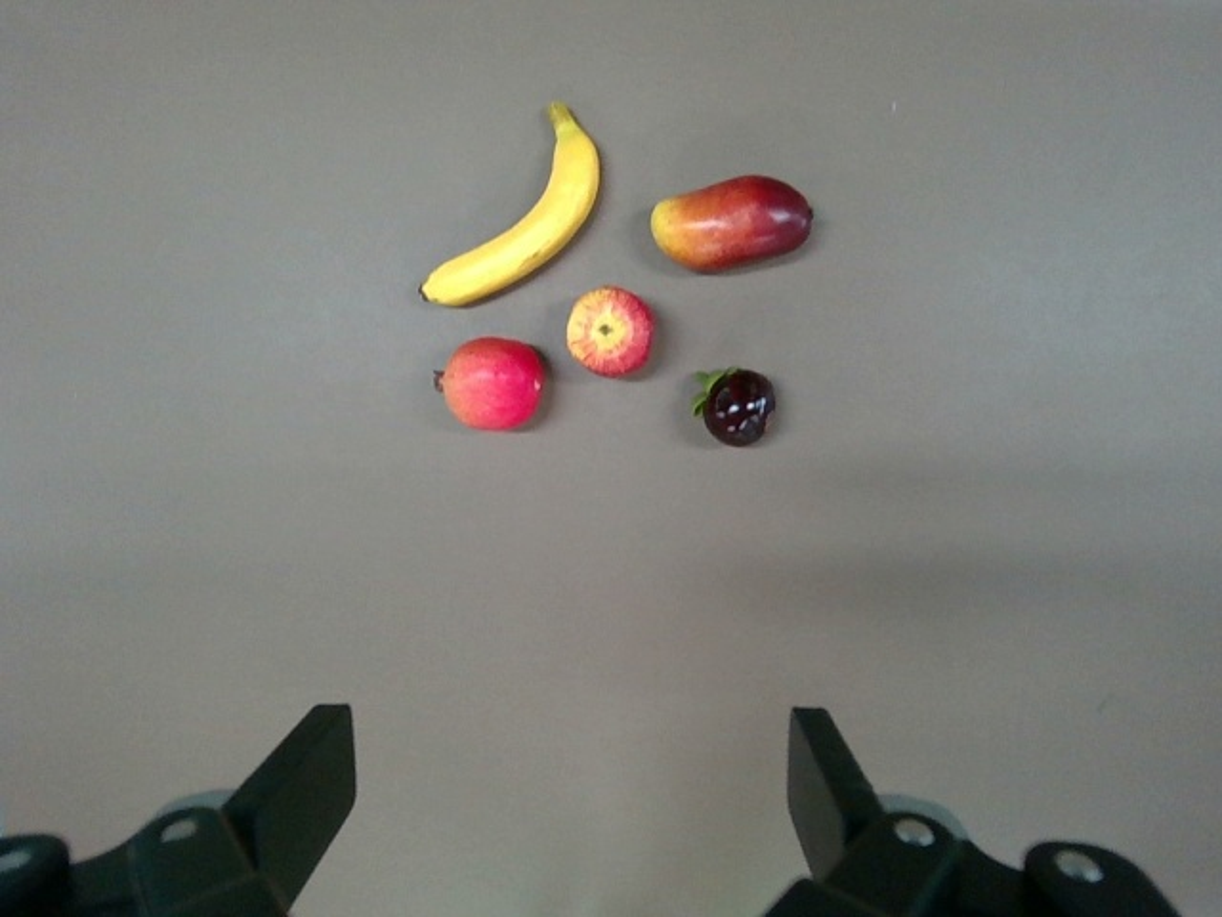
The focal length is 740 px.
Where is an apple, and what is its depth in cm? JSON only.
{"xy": [611, 333], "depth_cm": 56.2}
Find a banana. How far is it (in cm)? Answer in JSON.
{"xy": [526, 226], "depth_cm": 58.8}
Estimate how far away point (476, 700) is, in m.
0.68
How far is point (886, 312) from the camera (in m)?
0.60
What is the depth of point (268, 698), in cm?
69.5
